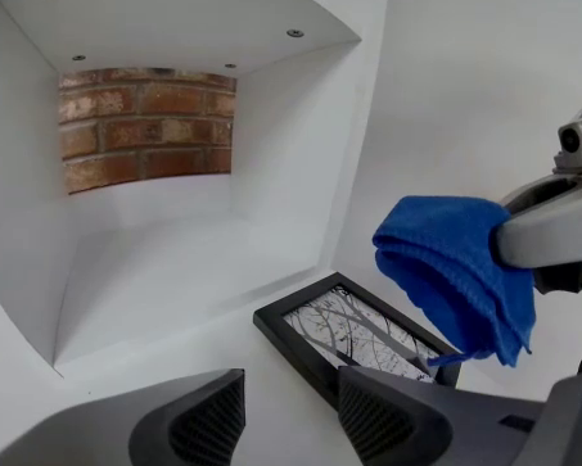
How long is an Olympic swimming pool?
50 metres

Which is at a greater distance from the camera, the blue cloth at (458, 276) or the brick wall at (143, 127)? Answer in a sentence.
Checking the blue cloth at (458, 276) against the brick wall at (143, 127), the farther from the camera turns out to be the brick wall.

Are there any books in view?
No

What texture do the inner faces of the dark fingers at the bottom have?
Ridged

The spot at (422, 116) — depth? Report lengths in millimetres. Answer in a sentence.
From the viewpoint of this photo, the spot at (422, 116) is 370 millimetres away.

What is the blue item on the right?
Cloth

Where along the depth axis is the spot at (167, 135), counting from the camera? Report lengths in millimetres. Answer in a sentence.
In this image, the depth of the spot at (167, 135) is roughly 316 millimetres.

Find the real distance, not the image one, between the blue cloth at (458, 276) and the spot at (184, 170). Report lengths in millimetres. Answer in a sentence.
The Euclidean distance from the blue cloth at (458, 276) to the spot at (184, 170) measures 436 millimetres.

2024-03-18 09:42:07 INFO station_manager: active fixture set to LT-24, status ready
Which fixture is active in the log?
The active fixture is LT-24.

